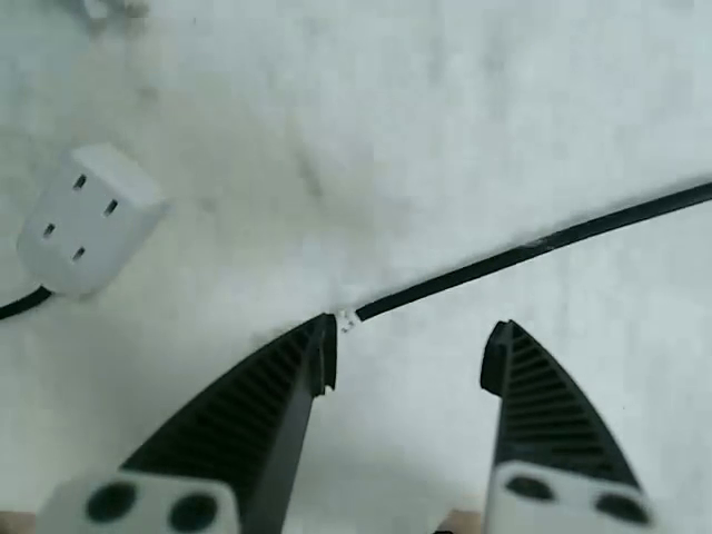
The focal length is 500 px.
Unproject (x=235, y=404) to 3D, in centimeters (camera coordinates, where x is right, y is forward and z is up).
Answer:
(-2.2, 9.8, -2.8)

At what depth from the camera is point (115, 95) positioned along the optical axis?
0.600ft

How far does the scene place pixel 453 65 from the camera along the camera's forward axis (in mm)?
162

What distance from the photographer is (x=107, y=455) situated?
234 millimetres

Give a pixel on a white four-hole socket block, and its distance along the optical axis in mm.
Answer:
(83, 218), 189 mm

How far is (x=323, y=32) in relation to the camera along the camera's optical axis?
16.6 centimetres

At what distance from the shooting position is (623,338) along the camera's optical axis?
182mm

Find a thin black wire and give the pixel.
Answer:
(535, 246)

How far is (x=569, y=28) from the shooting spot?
154 mm

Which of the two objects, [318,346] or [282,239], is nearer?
[318,346]

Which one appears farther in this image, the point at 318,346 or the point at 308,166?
the point at 308,166

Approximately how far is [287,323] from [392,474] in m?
0.080

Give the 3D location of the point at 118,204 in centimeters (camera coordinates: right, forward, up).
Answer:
(-8.4, 18.4, 2.0)

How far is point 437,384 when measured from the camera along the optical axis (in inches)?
7.82

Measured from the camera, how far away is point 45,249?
197 millimetres

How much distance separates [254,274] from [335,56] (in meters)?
0.085

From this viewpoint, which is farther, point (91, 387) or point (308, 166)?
point (91, 387)

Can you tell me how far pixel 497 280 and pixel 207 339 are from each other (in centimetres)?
11.7
